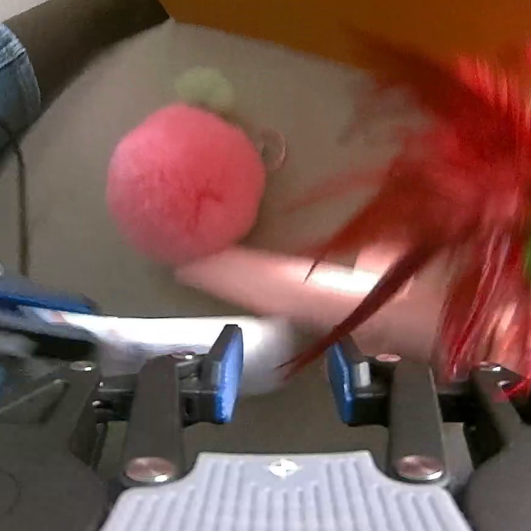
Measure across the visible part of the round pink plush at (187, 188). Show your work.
Physical size ≈ 6.7 cm
Edges: (136, 127), (232, 243)
Size in the image = √((232 − 136)² + (243 − 127)²) = 151 px
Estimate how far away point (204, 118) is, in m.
0.198
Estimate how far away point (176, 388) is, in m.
0.081
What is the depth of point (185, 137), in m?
0.189
